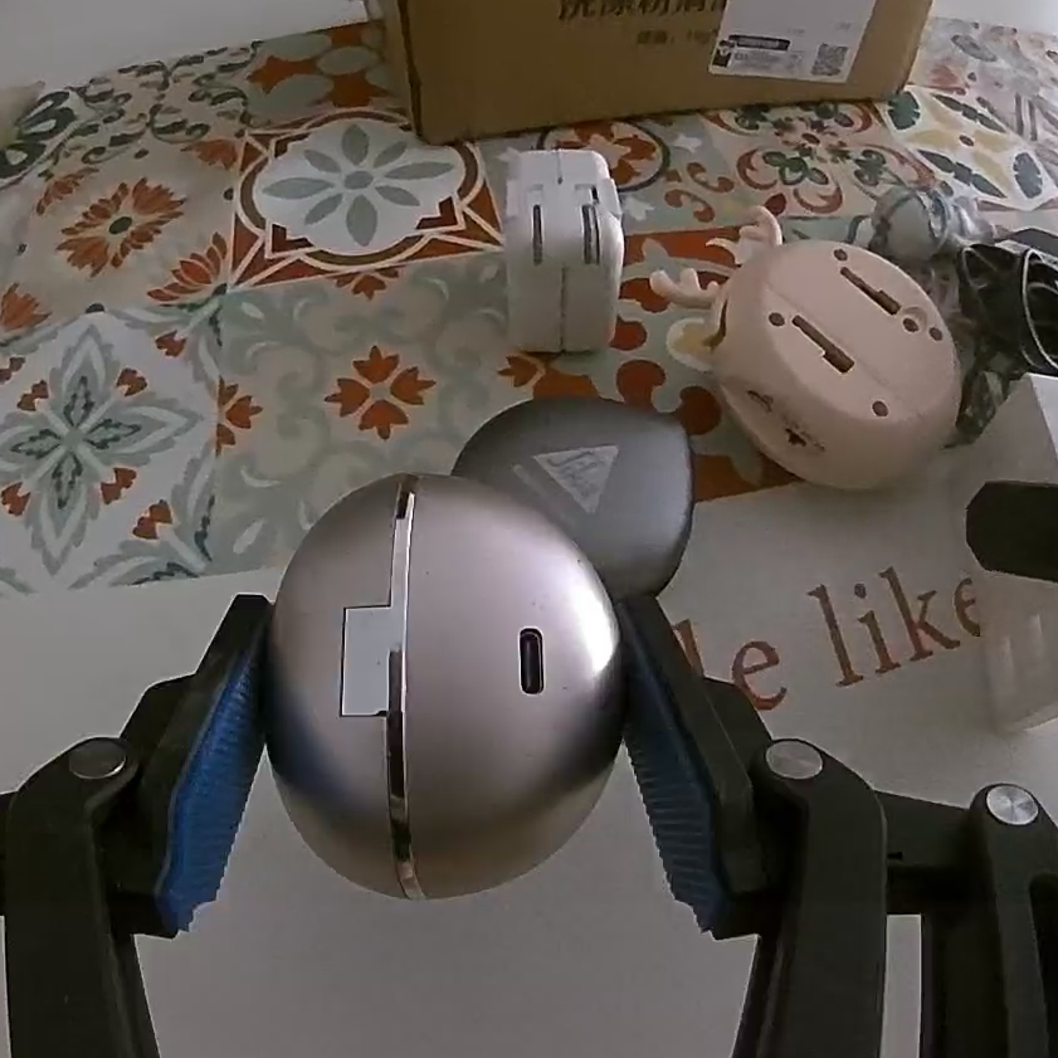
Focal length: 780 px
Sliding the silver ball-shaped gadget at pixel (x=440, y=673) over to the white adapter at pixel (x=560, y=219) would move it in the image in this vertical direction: up.
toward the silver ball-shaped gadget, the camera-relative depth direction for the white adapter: closer
